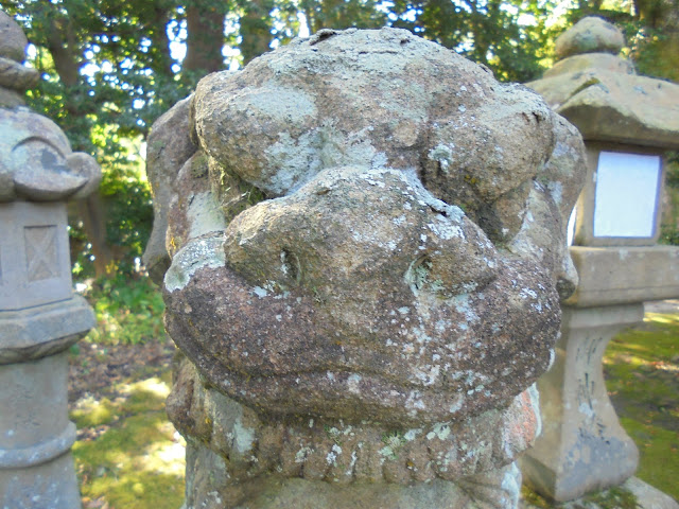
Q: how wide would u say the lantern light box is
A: 0.25 m
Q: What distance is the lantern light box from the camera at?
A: 2.32 m
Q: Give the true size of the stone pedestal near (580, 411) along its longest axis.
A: 0.59 m
